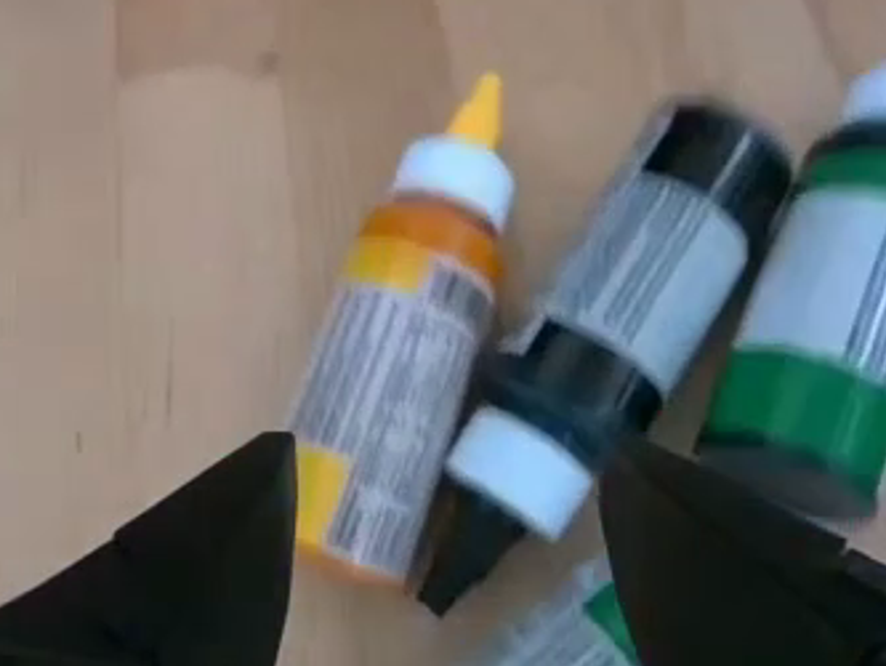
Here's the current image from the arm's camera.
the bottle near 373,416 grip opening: 3 centimetres
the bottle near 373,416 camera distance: 17 centimetres
